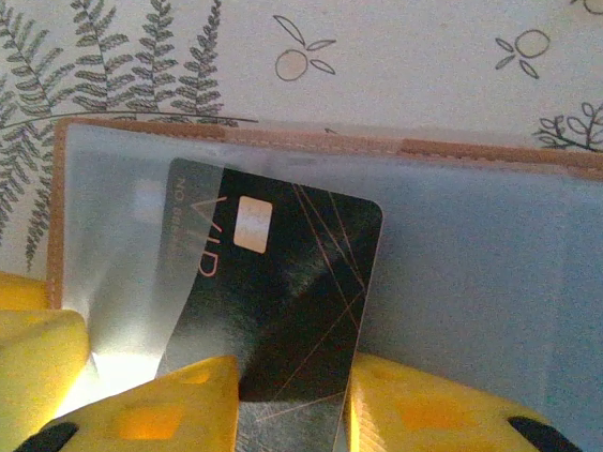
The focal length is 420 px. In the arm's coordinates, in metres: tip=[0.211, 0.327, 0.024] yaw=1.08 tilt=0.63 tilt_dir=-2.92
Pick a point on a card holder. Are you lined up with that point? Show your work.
Card holder: pixel (496, 272)
Going straight down, the gripper lands at: (290, 376)
Gap right in the image ≈ 0.042 m
Gap up in the image ≈ 0.024 m
Image right, in the arm's axes = (cos(yaw), sin(yaw)) = (cos(1.08), sin(1.08)) = (0.471, 0.882)
Image up, in the arm's axes = (-sin(yaw), cos(yaw)) = (-0.882, 0.471)
Move = gap right * image right + gap up * image up = 0.042 * (0.471, 0.882) + 0.024 * (-0.882, 0.471) = (-0.001, 0.048) m
Goal = tip + move = (0.211, 0.327) + (-0.001, 0.048) = (0.210, 0.375) m
Length of the move = sqrt((-0.001)^2 + 0.048^2) = 0.048 m
Lined up (within 0.02 m)? 0.048 >= 0.02, so no
